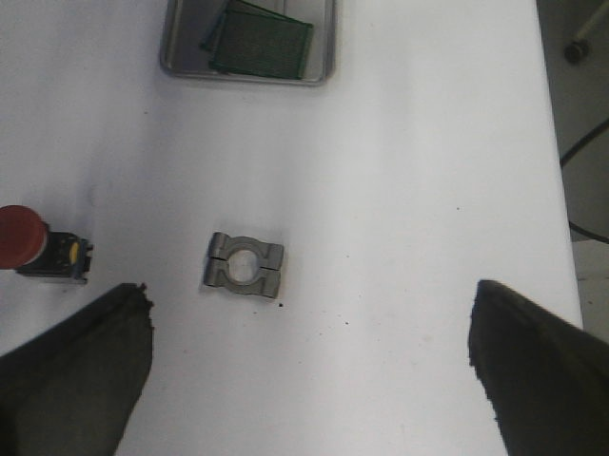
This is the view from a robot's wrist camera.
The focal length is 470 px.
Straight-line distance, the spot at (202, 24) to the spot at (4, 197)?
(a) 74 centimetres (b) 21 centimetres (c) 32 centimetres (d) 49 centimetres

b

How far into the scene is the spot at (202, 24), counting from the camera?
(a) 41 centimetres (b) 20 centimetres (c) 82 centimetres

a

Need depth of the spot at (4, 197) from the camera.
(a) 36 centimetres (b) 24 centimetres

a

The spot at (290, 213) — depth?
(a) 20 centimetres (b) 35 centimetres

b

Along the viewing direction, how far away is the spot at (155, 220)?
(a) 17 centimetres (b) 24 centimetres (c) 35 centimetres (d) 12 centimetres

c

